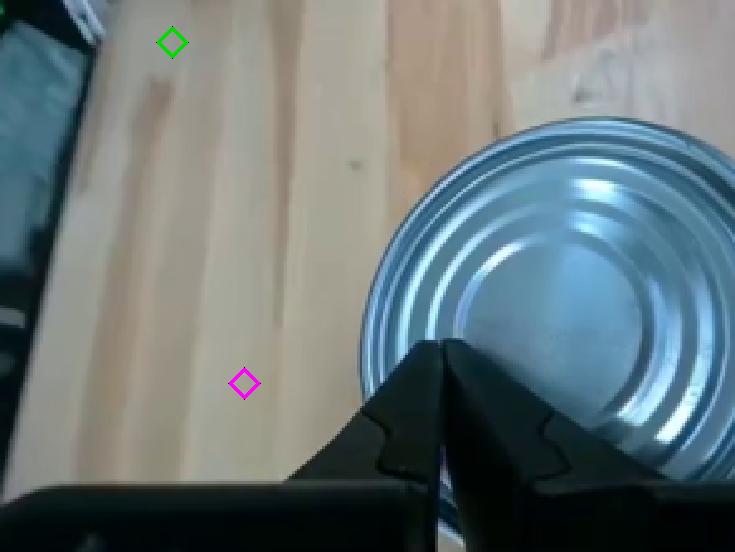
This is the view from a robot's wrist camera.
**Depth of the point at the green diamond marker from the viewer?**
Looks like 0.266 meters.

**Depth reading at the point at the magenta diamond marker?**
That's 0.173 meters.

